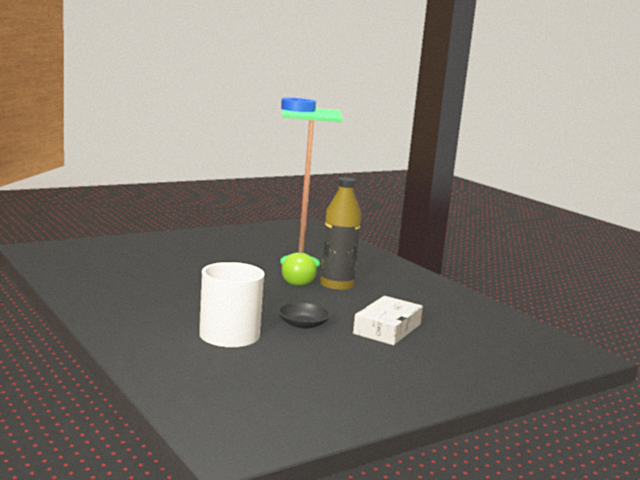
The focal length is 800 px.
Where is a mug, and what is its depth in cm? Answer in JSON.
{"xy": [231, 304], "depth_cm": 115.4}
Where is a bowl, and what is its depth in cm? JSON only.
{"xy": [304, 314], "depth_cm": 130.6}
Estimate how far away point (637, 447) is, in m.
2.789
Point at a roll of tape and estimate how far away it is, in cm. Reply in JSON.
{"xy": [298, 105], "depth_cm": 146.6}
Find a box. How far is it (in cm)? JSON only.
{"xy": [388, 320], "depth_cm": 123.5}
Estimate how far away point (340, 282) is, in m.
1.451
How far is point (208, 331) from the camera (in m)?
1.177
